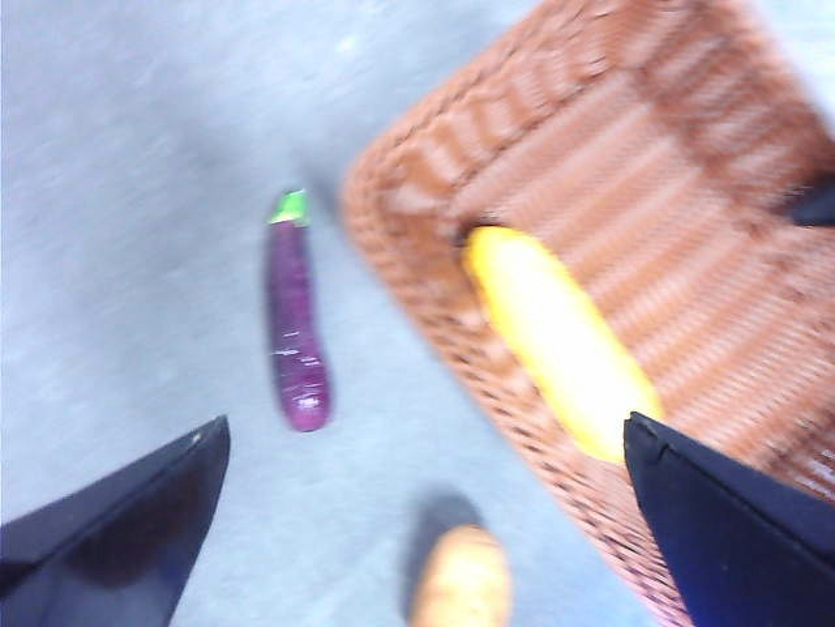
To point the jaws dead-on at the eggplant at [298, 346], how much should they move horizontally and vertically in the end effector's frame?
Left 8.4 cm and down 8.3 cm
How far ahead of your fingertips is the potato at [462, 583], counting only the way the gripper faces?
Around 16.4 cm
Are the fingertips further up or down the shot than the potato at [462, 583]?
Up
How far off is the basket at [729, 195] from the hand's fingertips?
Around 32.4 cm
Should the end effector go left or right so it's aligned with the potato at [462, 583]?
Right
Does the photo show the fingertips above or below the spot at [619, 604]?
Above
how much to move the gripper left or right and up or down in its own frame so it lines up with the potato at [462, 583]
Right 2.1 cm and down 20.5 cm
